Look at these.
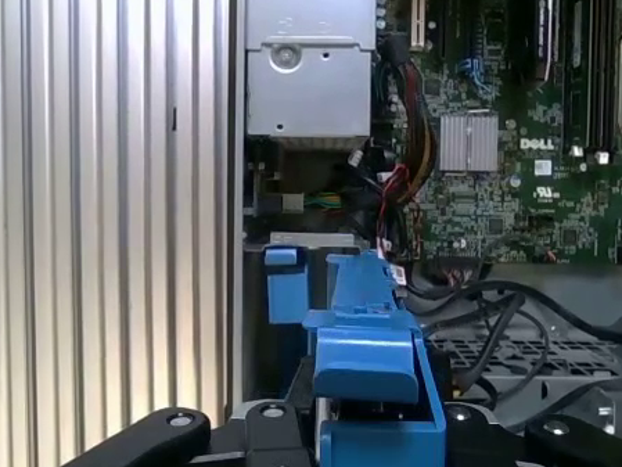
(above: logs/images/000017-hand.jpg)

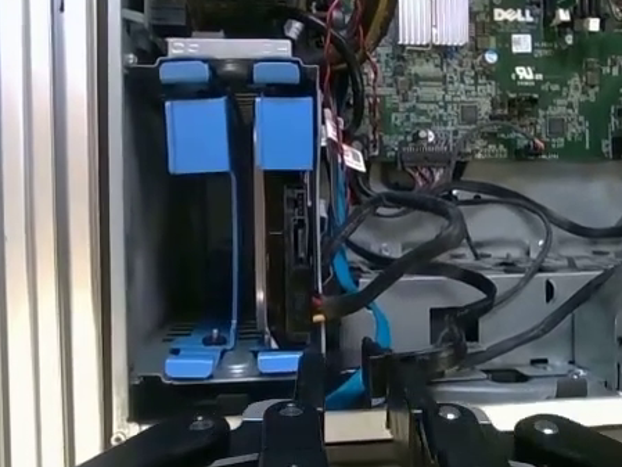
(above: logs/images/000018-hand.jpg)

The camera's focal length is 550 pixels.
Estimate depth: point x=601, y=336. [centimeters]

Approx. 25 centimetres

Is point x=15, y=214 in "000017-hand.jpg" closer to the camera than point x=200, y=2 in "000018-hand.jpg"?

No

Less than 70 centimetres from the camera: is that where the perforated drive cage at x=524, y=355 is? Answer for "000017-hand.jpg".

Yes

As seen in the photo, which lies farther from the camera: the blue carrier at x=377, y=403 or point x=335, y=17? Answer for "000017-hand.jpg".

Point x=335, y=17

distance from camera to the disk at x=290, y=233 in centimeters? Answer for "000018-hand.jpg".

Approx. 20 centimetres

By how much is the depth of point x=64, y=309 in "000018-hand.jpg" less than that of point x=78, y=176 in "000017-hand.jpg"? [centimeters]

10 centimetres

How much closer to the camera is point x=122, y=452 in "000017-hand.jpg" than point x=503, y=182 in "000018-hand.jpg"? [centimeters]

26 centimetres

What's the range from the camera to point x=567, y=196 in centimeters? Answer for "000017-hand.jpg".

Approx. 42 centimetres

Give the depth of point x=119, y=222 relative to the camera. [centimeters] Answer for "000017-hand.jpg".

Approx. 44 centimetres

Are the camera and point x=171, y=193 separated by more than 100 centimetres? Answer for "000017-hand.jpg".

No

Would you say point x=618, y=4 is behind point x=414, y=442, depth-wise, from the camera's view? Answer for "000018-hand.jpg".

Yes

